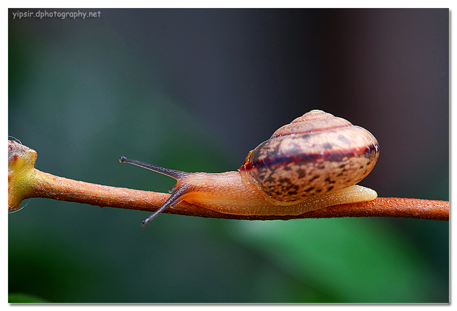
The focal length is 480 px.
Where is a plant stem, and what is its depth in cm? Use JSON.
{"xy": [152, 202], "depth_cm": 5.4}
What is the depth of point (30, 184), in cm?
5.2
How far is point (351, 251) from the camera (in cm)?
7.5
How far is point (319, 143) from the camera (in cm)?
5.7
